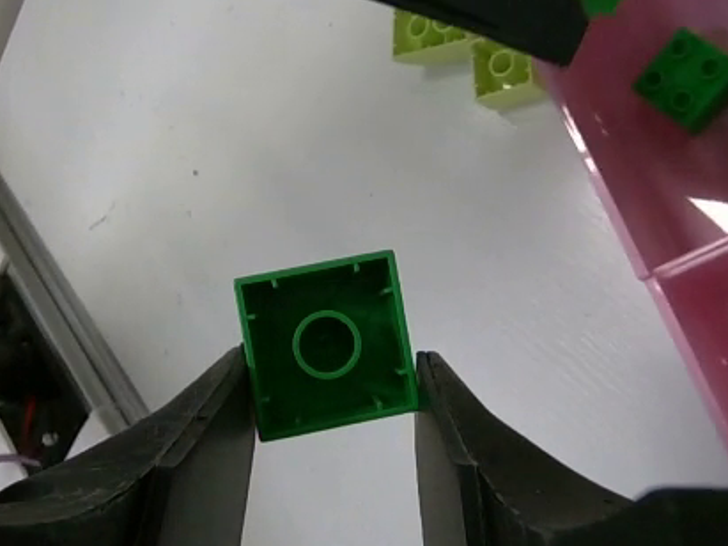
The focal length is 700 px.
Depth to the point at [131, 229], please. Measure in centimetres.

around 54.7 cm

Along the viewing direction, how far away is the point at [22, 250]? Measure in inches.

around 25.6 in

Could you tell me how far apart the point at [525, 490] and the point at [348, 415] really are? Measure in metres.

around 0.068 m

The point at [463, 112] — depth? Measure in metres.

around 0.375 m

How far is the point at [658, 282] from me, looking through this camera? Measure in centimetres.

around 24.0 cm

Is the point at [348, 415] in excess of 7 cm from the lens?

yes

